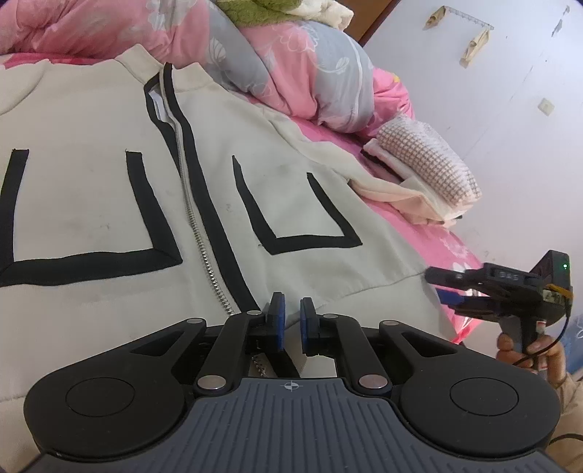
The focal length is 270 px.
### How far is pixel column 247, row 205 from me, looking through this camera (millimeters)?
Approximately 231 millimeters.

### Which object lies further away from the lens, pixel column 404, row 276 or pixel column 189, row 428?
Pixel column 404, row 276.

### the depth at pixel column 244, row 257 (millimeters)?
Approximately 182 millimeters.

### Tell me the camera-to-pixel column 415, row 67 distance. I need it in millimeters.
Approximately 1448 millimeters.

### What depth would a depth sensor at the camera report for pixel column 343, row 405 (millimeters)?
Approximately 53 millimeters.

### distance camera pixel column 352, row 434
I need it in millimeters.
Approximately 44 millimeters.

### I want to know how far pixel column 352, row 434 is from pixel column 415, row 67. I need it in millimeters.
Approximately 2031 millimeters.

